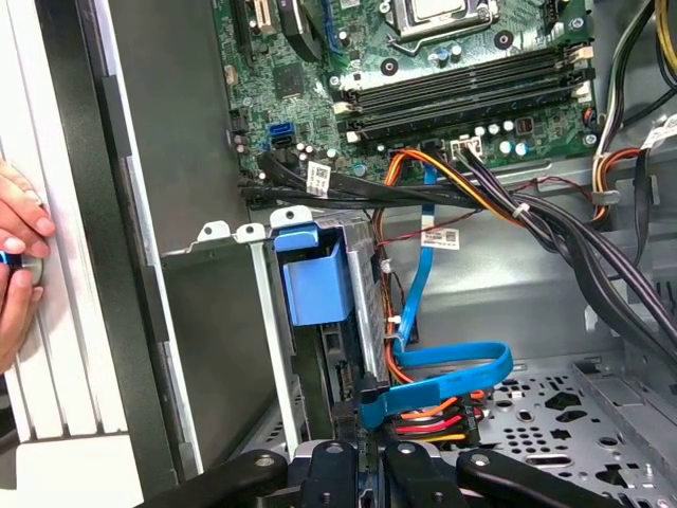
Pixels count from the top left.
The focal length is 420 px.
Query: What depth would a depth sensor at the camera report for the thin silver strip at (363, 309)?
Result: approx. 177 mm
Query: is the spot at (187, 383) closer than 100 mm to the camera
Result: no
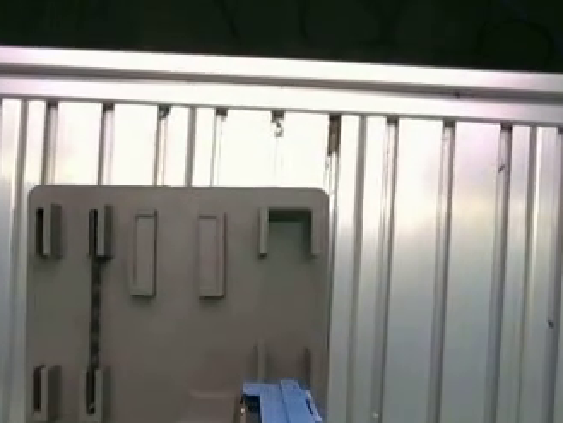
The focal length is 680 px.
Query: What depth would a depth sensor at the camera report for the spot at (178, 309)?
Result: approx. 457 mm
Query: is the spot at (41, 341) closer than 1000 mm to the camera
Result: yes
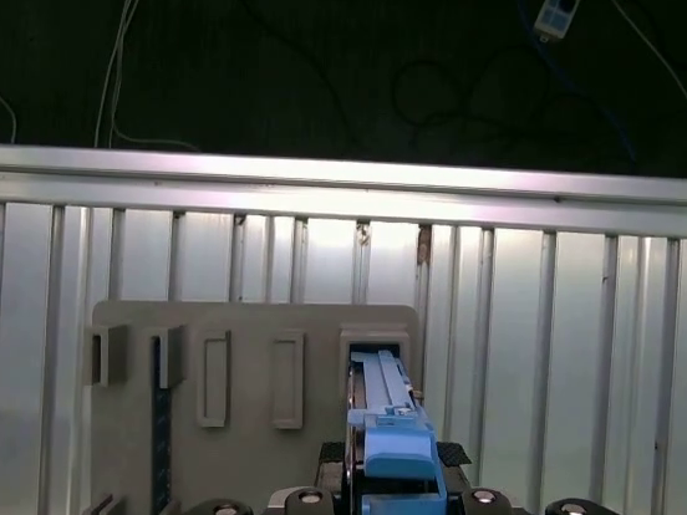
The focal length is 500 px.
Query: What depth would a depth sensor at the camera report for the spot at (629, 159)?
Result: approx. 1136 mm
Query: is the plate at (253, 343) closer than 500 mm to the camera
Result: yes
